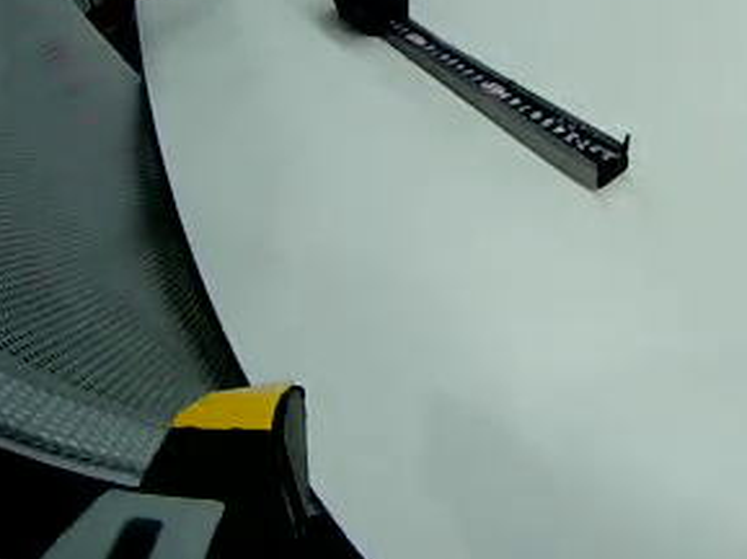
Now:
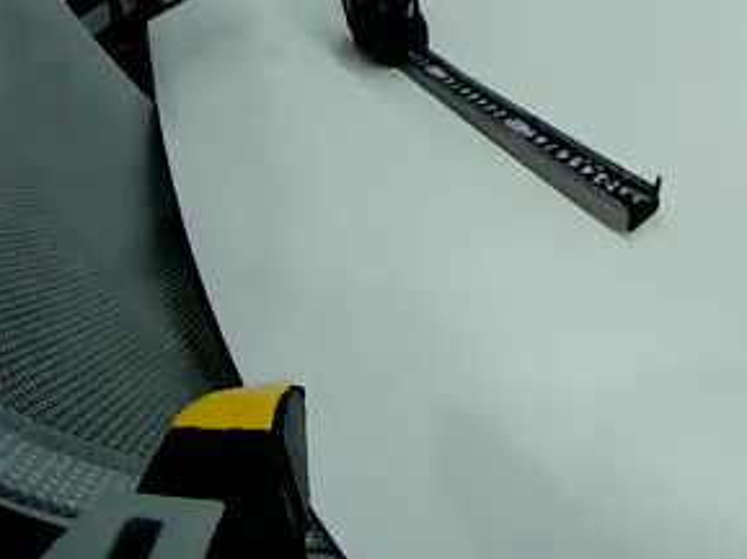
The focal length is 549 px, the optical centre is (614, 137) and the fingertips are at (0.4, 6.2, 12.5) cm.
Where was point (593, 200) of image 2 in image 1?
[565, 159]
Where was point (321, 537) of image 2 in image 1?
[319, 510]
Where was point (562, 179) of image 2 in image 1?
[537, 141]
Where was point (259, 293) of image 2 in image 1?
[252, 274]
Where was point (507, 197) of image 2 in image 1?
[488, 165]
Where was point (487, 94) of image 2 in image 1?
[464, 59]
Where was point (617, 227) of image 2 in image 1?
[588, 184]
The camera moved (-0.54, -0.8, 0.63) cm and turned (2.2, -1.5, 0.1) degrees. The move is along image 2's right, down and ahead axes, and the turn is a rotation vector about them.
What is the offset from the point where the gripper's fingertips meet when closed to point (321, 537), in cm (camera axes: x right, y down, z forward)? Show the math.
In image 1: (319, 510)
Lens distortion: too large to triangulate
Depth ≈ 15.3 cm
Right of the camera ≈ -11.8 cm
Down from the camera ≈ 16.1 cm
Offset = (right, down, depth) - fingertips = (-11.8, 16.1, 15.3) - (0.4, 6.2, 12.5) = (-12.2, 9.9, 2.8) cm
If I closed now, would that point be between the fingertips? no
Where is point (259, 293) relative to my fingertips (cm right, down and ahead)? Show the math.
In image 1: (252, 274)
Lens distortion: too large to triangulate
Depth ≈ 24.2 cm
Right of the camera ≈ -19.1 cm
Down from the camera ≈ 8.4 cm
Offset = (right, down, depth) - fingertips = (-19.1, 8.4, 24.2) - (0.4, 6.2, 12.5) = (-19.5, 2.2, 11.7) cm
If I closed now, would that point be between the fingertips? no
